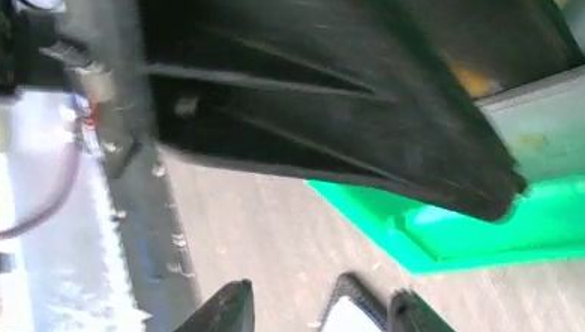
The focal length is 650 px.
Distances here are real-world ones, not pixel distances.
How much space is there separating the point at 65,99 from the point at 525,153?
22.16 inches

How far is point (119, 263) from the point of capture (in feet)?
1.75

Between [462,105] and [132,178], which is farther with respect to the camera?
[132,178]

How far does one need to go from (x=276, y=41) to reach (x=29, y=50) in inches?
17.11

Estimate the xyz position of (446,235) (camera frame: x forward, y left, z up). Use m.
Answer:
(0.193, -0.046, -0.021)

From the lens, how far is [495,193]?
0.13 m

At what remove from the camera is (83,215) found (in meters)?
0.61

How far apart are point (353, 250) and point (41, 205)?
550 mm

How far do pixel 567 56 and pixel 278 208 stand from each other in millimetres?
208

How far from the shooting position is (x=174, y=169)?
447 mm

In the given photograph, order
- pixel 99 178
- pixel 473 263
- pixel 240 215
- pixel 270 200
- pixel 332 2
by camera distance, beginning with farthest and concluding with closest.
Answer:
pixel 99 178
pixel 240 215
pixel 270 200
pixel 473 263
pixel 332 2

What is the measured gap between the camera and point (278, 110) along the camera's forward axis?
0.451 ft

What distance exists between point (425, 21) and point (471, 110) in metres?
0.05

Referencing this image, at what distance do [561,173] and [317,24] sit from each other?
3.24 inches

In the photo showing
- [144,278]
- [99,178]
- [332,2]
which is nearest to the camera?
[332,2]

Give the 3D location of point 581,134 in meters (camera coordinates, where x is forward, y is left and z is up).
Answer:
(0.153, -0.069, 0.008)

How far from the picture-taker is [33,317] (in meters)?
0.79

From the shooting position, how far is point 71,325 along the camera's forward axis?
0.66 metres

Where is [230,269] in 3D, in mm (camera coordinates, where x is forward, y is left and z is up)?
(384, 36, -62)

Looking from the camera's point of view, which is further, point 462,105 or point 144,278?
point 144,278

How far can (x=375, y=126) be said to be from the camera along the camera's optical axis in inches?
5.01

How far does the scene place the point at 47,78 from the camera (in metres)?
0.52

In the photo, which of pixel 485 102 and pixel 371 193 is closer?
pixel 485 102
